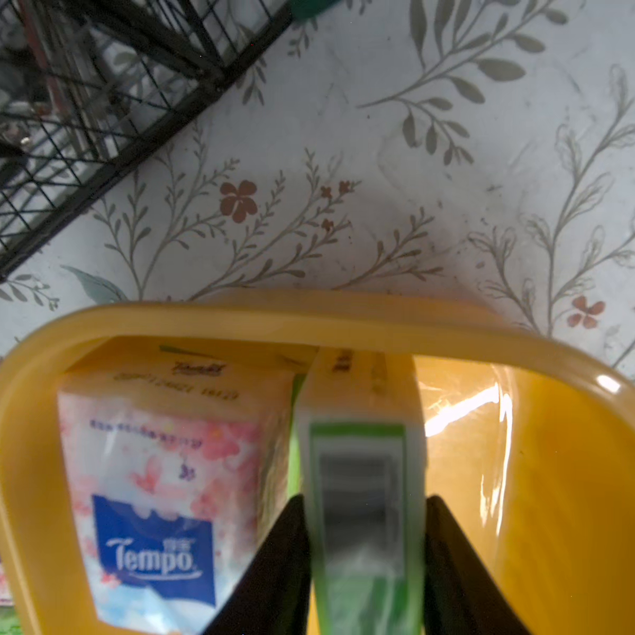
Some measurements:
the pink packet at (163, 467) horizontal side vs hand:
left
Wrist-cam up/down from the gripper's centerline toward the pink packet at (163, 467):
up
